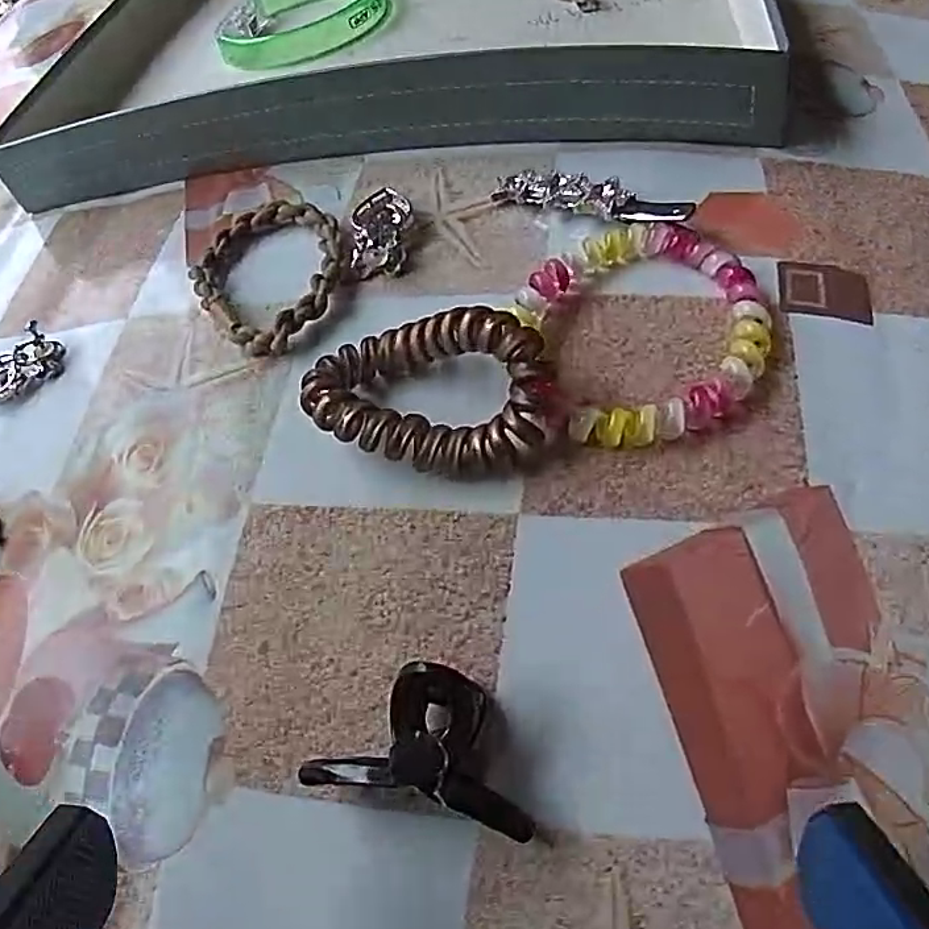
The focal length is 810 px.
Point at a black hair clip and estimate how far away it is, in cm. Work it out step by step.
Location: (435, 709)
Endpoints: (419, 794), (451, 669)
Size in the image = sqrt((451 - 419)^2 + (794 - 669)^2) = 129 px
True size ≈ 2.3 cm
Depth = focal length * true size / size in the image = 810 * 2.3 / 129 = 14.4 cm
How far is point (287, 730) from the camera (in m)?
0.164
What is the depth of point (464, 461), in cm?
17.8
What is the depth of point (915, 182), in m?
0.203
